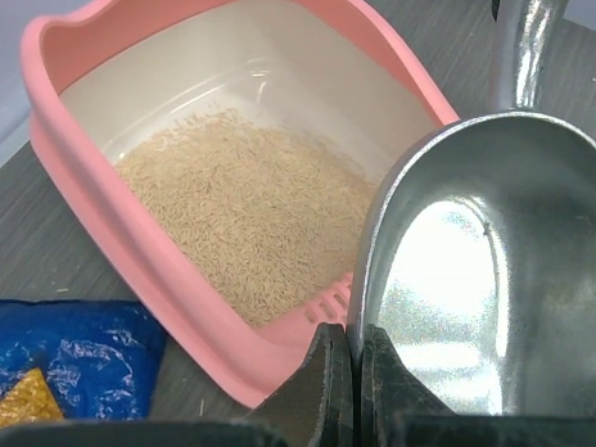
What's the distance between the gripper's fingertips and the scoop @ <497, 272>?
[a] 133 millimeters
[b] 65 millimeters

b

